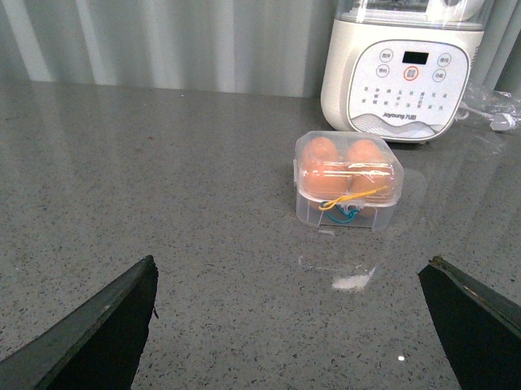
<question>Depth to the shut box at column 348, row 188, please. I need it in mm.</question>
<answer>293 millimeters</answer>
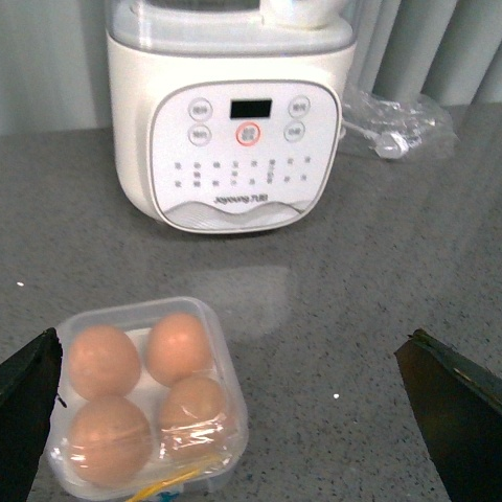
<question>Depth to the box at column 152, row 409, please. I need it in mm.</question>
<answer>218 millimeters</answer>
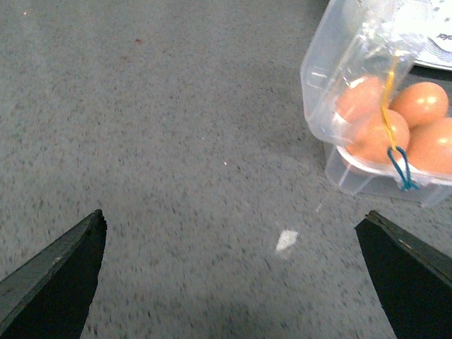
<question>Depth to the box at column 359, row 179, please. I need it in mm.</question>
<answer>226 millimeters</answer>
